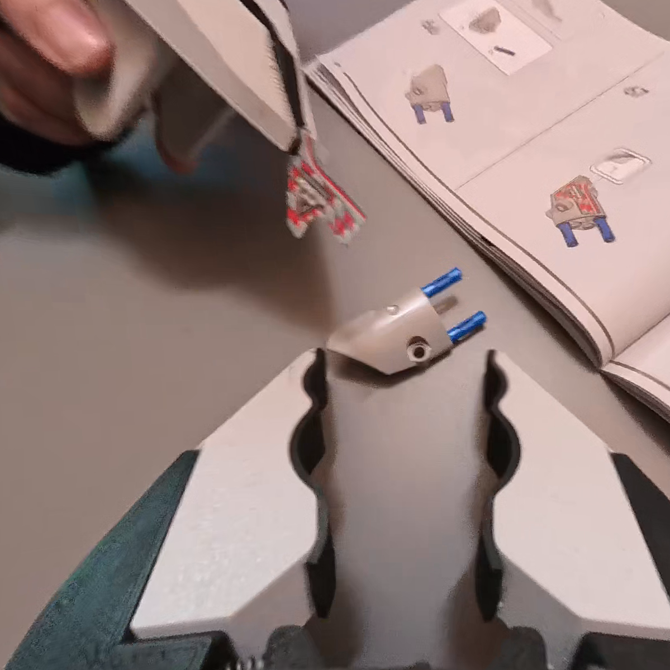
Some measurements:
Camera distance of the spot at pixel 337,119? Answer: 22.3 cm
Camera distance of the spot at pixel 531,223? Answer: 16.4 cm
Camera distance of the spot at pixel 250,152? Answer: 22.5 cm
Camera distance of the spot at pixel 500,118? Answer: 19.8 cm
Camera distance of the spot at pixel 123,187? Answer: 23.2 cm
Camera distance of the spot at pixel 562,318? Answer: 14.9 cm
